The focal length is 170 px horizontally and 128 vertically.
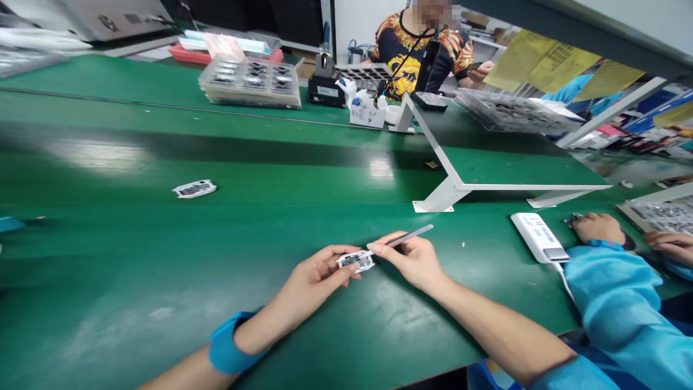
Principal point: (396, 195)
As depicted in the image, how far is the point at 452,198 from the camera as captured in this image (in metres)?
0.323

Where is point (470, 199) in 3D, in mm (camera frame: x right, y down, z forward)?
(194, 15, 452)

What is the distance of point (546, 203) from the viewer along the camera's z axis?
1.632 ft

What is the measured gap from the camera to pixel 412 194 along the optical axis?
417mm

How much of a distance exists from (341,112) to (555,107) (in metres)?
0.879

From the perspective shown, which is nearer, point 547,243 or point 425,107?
point 547,243

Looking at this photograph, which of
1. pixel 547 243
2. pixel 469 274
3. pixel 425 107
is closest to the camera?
pixel 469 274

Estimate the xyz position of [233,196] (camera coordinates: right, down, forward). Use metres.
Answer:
(-0.306, 0.004, 0.323)

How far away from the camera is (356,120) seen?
0.564 meters

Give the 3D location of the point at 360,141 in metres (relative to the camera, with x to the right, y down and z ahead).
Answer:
(-0.114, -0.223, 0.543)

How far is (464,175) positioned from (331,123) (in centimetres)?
50.1

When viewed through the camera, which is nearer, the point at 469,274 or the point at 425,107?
the point at 469,274

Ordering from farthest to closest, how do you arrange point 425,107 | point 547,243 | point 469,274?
point 425,107 > point 547,243 > point 469,274

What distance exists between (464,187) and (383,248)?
0.178 meters

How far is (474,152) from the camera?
0.357m

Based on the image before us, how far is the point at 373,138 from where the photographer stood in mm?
578

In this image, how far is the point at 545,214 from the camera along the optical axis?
49.1cm

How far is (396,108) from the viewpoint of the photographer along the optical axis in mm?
600

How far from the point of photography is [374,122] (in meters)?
0.577

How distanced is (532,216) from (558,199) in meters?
0.142

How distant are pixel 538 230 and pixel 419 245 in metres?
0.331

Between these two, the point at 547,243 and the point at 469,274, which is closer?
the point at 469,274

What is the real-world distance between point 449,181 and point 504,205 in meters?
0.266
